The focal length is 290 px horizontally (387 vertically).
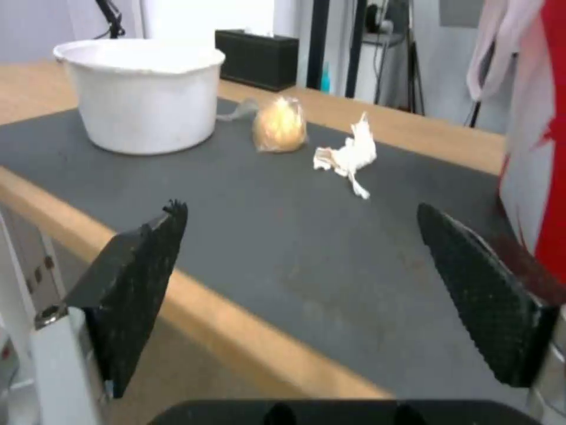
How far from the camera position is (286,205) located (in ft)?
1.13

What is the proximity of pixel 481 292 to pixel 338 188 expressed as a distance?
11.64 inches

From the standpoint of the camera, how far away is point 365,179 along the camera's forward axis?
0.41 m

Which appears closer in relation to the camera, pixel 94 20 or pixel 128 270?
pixel 128 270

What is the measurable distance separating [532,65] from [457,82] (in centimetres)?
260.7

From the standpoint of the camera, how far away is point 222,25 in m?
0.91

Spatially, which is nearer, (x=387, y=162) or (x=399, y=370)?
(x=399, y=370)

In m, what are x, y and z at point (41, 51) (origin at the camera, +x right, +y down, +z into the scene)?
(-0.989, -0.479, 1.169)

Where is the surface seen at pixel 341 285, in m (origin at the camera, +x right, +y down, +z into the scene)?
(0.051, 0.051, 0.251)

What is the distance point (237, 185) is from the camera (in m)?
0.37

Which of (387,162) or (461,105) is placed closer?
(387,162)

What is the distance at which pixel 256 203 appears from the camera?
0.34 m

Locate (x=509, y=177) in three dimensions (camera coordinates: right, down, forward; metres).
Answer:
(0.232, -0.023, 0.291)

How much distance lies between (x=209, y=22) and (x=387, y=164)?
2.421 ft

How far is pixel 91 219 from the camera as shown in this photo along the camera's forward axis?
304mm

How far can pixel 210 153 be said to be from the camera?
1.429ft

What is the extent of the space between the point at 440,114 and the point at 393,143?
2407mm

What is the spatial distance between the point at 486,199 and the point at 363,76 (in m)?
1.51

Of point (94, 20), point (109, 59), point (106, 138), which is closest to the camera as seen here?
point (106, 138)

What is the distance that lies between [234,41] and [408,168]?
527mm

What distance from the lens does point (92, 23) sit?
114.4cm

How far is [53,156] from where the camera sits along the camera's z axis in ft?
1.34

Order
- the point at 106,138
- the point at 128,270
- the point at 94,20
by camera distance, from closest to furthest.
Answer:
the point at 128,270 < the point at 106,138 < the point at 94,20
